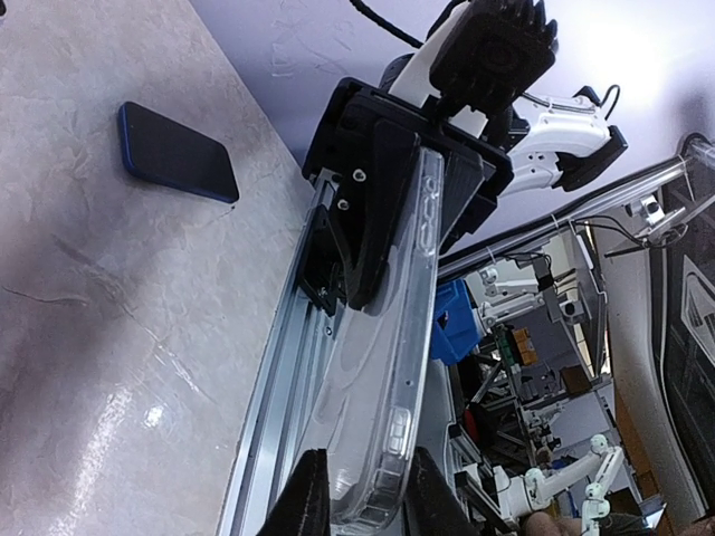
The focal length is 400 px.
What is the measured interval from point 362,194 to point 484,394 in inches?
149.75

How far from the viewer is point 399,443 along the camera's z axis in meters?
0.085

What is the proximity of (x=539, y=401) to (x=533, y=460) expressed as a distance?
1.861 feet

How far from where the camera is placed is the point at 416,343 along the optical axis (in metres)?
0.101

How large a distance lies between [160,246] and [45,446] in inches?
6.56

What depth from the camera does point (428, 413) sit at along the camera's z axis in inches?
26.30

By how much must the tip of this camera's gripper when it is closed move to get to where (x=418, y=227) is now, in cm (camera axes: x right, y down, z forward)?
(1.8, -6.4, 3.5)

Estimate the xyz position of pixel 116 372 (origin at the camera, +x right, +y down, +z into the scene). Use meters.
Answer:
(-0.138, 0.059, 0.190)

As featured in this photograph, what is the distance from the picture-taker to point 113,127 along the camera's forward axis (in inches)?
9.98

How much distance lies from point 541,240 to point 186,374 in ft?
2.275

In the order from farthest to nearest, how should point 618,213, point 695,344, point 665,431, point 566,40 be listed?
point 665,431
point 695,344
point 618,213
point 566,40

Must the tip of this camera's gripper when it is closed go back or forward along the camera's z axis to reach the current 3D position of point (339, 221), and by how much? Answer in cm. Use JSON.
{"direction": "forward", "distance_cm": 9.7}

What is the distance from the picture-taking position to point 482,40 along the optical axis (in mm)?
118

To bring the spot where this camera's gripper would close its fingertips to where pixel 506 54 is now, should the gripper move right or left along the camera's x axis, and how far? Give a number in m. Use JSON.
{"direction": "right", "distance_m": 0.052}

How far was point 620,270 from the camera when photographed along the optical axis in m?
4.071

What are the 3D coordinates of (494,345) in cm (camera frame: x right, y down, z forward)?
(139.4, 79.3, 386.0)

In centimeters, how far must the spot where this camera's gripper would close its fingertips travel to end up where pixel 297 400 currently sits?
26.2

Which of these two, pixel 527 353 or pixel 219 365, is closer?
pixel 219 365

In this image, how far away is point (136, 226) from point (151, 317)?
0.223 ft

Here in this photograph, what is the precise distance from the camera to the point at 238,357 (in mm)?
297

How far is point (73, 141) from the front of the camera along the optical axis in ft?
0.694

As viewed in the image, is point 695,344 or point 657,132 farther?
point 695,344

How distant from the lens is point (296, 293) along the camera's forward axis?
430 millimetres

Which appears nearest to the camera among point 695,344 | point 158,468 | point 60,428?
point 60,428

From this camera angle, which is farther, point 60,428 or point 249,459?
point 249,459

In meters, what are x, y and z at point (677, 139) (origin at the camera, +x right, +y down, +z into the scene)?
(0.654, -0.266, 0.594)

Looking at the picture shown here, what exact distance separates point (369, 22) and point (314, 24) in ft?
0.287
